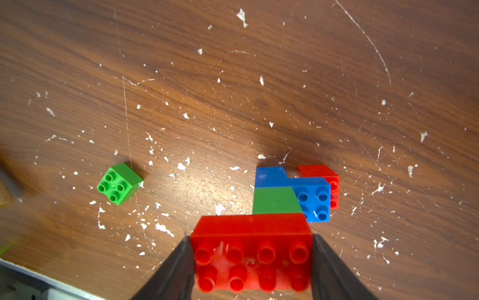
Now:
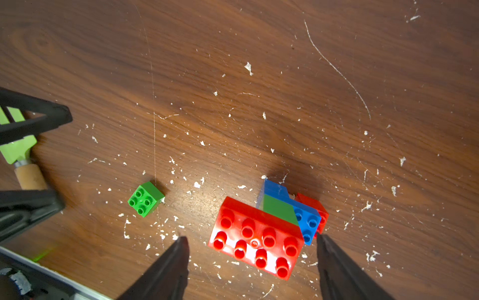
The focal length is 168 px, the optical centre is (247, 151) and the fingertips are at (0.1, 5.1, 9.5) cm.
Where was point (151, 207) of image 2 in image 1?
[126, 193]
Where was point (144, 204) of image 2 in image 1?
[118, 190]
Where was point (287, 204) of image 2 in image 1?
[288, 187]
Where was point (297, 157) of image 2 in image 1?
[301, 133]
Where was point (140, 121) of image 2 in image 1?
[106, 88]
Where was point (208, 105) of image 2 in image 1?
[191, 67]
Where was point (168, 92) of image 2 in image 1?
[139, 50]
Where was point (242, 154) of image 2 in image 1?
[234, 129]
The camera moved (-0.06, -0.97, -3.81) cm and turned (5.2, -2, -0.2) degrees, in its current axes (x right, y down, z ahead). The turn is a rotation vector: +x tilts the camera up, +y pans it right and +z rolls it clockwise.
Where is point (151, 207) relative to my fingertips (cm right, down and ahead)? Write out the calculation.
In image 1: (126, 193)
Lens distortion: small
Without the rotation = (126, 193) rotated by (-5.2, 2, 0.2) degrees = (131, 208)
Parallax in x = 131 - 151 = -20 px
Pixels from centre = 131 - 247 = -116 px
Depth = (focal length × move right - pixels from centre × move ahead) / parallax = (168 × (-0.06) - (-116) × (-3.81)) / (-20) = (-10.08 - 441.96) / (-20) = -452.04 / (-20) = 22.6 cm
Right of the camera ≈ -13.0 cm
Down from the camera ≈ 7.0 cm
From the fingertips = (right, down, depth) - fingertips = (-13.0, 7.0, 22.6) - (0.1, 5.1, 9.5) = (-13.1, 1.9, 13.1) cm
Would the fingertips close on that exact spot? no
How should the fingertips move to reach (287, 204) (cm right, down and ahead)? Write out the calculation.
In image 1: (288, 187)
Lens distortion: small
Without the rotation = (288, 187) rotated by (-5.2, 2, 0.2) degrees = (295, 204)
Parallax in x = 295 - 287 = 8 px, too small to triangulate
Depth by eye ≈ 16.6 cm
Right of the camera ≈ 4.0 cm
Down from the camera ≈ 4.9 cm
From the fingertips = (right, down, depth) - fingertips = (4.0, 4.9, 16.6) - (0.1, 5.1, 9.5) = (3.9, -0.2, 7.1) cm
Would the fingertips close on that exact spot? no
